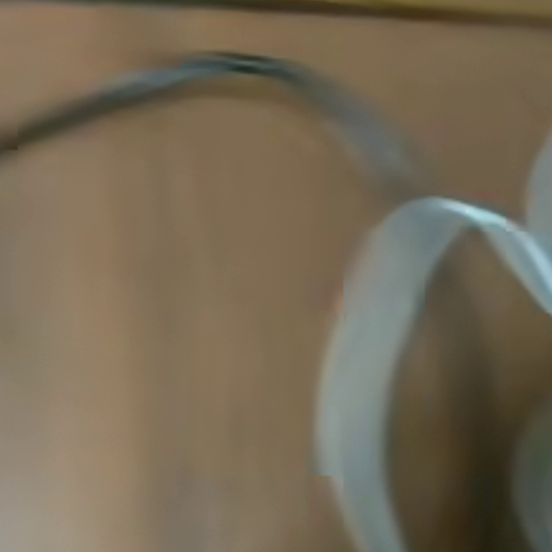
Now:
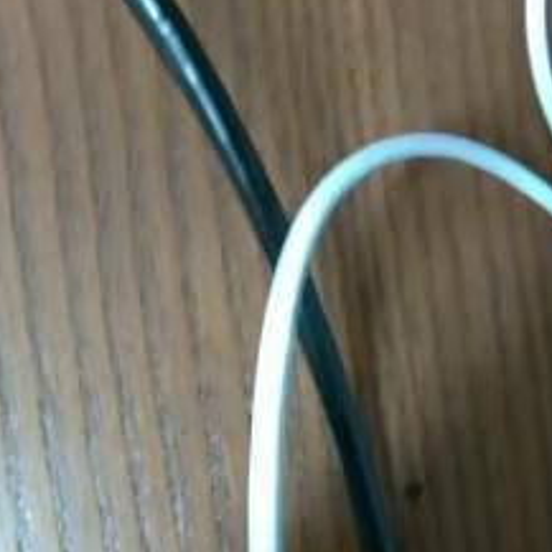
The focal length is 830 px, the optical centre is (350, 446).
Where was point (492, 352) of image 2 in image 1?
[525, 375]
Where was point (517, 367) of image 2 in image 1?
[537, 384]
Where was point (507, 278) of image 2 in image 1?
[532, 340]
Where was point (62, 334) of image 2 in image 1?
[325, 351]
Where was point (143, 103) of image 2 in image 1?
[364, 248]
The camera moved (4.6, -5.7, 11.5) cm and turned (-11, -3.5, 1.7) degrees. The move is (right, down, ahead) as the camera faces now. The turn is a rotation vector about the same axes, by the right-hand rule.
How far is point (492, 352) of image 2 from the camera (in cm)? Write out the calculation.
In image 1: (525, 375)
Lens distortion: small
Corrected for the turn = (525, 375) rotated by (11, 3.5, -1.7) degrees = (582, 201)
Shift in y = 201 - 352 = -151 px
Pixels from centre = 201 - 446 = -245 px
Depth = (focal length * move down - pixels from centre * move ahead) / shift = (830 * (-5.7) - (-245) * 11.5) / (-151) = (-4731 - (-2817.5)) / (-151) = -1913.5 / (-151) = 12.7 cm
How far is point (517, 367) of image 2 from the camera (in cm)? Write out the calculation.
In image 1: (537, 384)
Lens distortion: small
Corrected for the turn = (537, 384) rotated by (11, 3.5, -1.7) degrees = (594, 210)
Shift in y = 210 - 367 = -157 px
Pixels from centre = 210 - 446 = -236 px
Depth = (focal length * move down - pixels from centre * move ahead) / shift = (830 * (-5.7) - (-236) * 11.5) / (-157) = (-4731 - (-2714)) / (-157) = -2017 / (-157) = 12.8 cm
